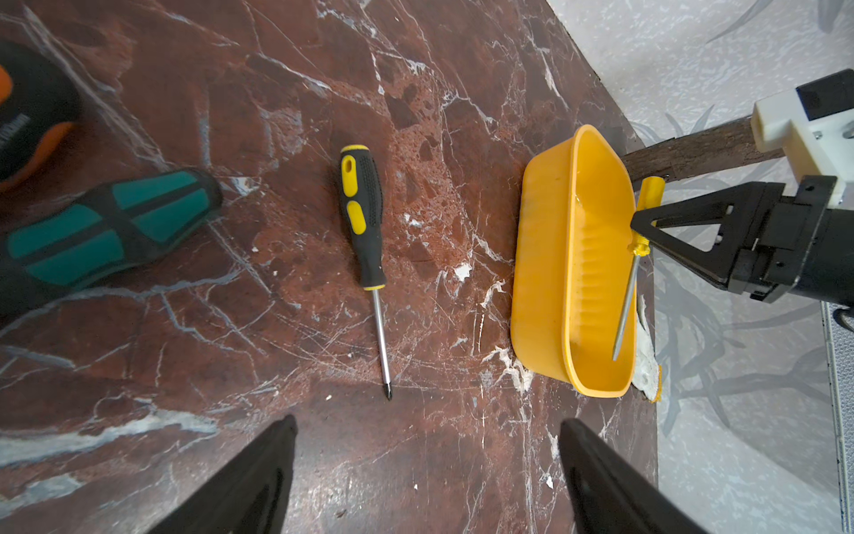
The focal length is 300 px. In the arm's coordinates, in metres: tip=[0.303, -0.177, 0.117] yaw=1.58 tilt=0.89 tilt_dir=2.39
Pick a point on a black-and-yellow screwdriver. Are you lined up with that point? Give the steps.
Black-and-yellow screwdriver: at (360, 190)
Spot straight below the gripper: (309, 377)
Offset right in the image ≈ 0.016 m
Offset up in the image ≈ 0.102 m
Image right, in the arm's axes = (cos(yaw), sin(yaw)) = (cos(1.58), sin(1.58)) = (-0.009, 1.000)
Image up, in the arm's axes = (-sin(yaw), cos(yaw)) = (-1.000, -0.009)
Move = offset right × image right + offset up × image up = 0.016 × (-0.009, 1.000) + 0.102 × (-1.000, -0.009) = (-0.102, 0.015) m
Target = tip + move = (0.303, -0.177) + (-0.102, 0.015) = (0.201, -0.162) m
Length of the move = √((-0.102)² + 0.015²) = 0.103 m
Lined up (within 0.02 m)? 0.103 ≥ 0.02, so no
